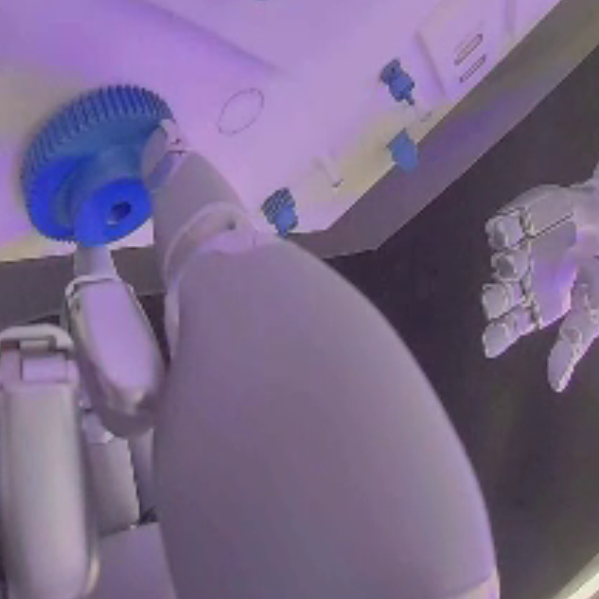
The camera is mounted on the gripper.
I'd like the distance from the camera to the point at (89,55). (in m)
The depth is 0.087 meters.
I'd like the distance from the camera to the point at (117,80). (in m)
The depth is 0.101 meters.
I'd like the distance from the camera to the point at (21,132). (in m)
The depth is 0.090 meters.
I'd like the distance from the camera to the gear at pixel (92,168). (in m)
The depth is 0.104 meters.
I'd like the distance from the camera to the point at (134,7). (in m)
The depth is 0.085 meters.
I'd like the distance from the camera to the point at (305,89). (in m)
The depth is 0.173 meters.
